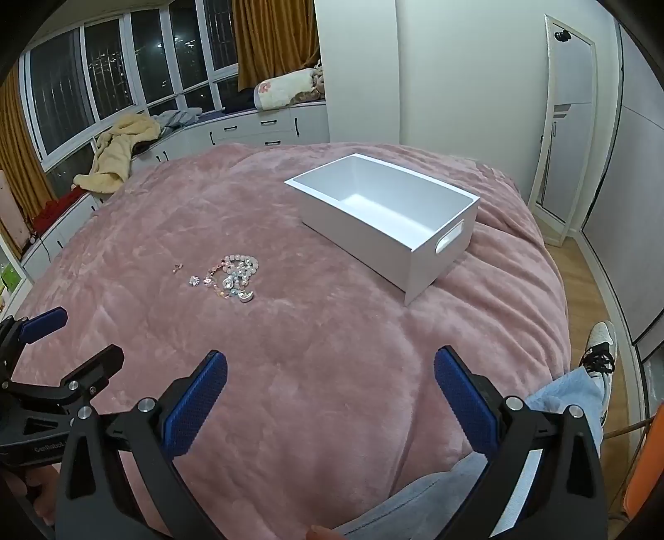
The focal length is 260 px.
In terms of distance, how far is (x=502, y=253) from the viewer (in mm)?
359

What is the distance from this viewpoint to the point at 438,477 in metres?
0.158

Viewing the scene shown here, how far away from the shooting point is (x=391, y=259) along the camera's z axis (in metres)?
0.329

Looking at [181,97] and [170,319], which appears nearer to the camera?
[170,319]

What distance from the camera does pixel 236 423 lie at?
0.852 ft

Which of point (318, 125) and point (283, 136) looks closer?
point (318, 125)

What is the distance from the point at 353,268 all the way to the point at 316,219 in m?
0.118

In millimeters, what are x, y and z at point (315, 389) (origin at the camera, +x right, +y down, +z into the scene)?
(-21, 132, 278)

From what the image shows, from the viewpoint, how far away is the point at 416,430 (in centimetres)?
22.7

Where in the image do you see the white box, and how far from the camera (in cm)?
(385, 212), 50.4 cm

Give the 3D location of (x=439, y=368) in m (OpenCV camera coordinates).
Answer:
(0.049, 0.043, 0.105)

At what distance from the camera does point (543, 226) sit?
142.9 centimetres

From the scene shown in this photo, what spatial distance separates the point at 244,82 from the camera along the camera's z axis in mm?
1723

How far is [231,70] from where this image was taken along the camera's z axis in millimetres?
1709

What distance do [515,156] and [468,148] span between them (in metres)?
0.294

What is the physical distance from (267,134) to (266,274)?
5.393 feet

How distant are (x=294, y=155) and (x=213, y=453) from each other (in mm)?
808

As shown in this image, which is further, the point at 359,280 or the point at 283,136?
the point at 283,136
